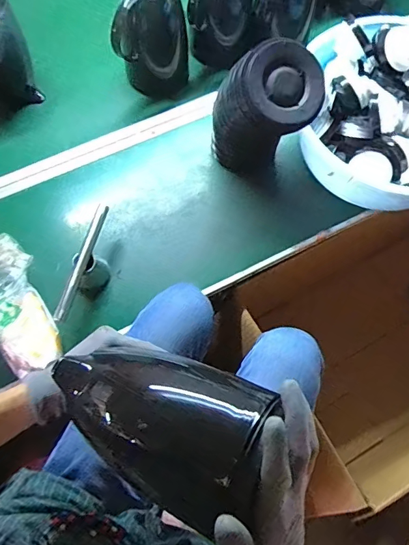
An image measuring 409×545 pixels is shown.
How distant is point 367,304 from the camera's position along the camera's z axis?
113.6 cm

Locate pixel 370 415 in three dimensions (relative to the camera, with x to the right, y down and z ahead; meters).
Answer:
(0.395, 0.341, 1.031)

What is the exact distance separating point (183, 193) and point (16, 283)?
32.7cm

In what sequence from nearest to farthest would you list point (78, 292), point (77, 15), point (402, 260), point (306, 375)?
point (306, 375) → point (78, 292) → point (77, 15) → point (402, 260)

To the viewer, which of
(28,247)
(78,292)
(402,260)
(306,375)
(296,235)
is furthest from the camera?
(402,260)

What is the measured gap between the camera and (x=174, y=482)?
59.0 centimetres

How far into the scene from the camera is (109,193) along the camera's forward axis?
79.3 centimetres

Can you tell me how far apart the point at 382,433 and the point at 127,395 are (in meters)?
0.78

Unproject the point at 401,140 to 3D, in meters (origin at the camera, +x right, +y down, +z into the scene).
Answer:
(0.338, -0.228, 0.742)

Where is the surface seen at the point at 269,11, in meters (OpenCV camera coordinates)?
(0.125, -0.505, 0.834)

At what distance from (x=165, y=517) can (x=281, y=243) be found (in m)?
0.49

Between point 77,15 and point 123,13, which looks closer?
point 123,13

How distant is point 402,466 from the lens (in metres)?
0.75

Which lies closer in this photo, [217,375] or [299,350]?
[217,375]

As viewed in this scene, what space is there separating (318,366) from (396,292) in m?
0.66

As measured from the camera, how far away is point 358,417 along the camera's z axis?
3.357ft

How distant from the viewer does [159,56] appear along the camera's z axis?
83.5cm

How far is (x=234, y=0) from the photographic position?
0.82 metres

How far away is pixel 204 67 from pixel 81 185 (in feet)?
1.22

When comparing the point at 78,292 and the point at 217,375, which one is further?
the point at 78,292

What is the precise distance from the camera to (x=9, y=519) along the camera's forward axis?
51.5 centimetres

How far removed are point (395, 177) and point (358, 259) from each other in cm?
46.5

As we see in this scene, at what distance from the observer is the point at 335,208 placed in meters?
0.81
